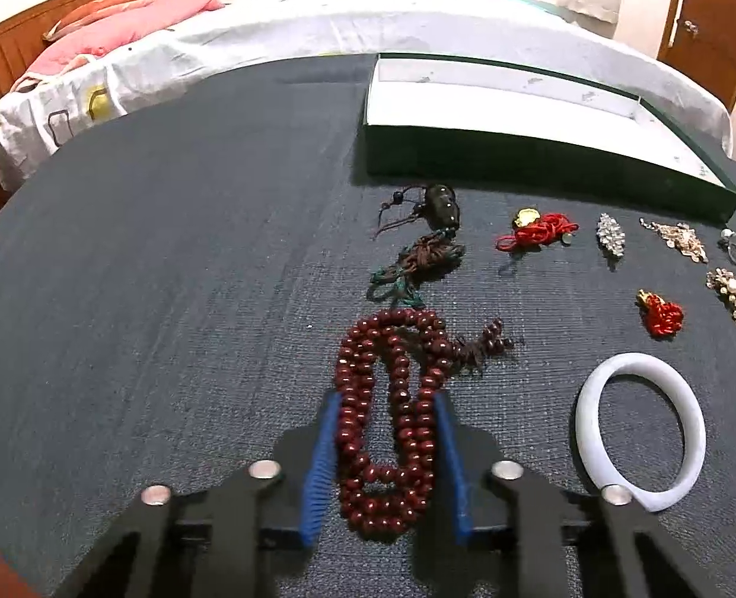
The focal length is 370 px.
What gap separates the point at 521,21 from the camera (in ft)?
1.447

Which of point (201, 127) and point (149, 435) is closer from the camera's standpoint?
point (149, 435)

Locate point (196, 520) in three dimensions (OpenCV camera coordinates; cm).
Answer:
(-3.7, 4.6, 6.1)

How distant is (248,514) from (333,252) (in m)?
0.135

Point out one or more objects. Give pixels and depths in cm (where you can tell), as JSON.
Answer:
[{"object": "dark red bead necklace", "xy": [388, 403]}, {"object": "dark corded pendant", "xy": [439, 207], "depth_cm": 18.5}]

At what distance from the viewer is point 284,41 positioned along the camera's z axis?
0.510 meters

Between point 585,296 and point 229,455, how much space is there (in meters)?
0.172

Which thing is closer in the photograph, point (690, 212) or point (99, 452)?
point (99, 452)

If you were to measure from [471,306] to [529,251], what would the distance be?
53 millimetres

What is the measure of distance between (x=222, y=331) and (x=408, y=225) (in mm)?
108

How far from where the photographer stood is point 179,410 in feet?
0.417

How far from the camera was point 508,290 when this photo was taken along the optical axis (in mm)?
161

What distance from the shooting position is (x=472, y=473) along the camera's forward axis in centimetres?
7.4

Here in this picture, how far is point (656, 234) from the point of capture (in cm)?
19.1

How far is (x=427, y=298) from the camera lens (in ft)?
0.524

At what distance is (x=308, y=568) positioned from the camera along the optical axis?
0.300ft

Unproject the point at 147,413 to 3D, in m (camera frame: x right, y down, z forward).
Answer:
(-0.092, 0.046, 0.126)

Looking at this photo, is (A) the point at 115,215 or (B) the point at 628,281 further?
(A) the point at 115,215
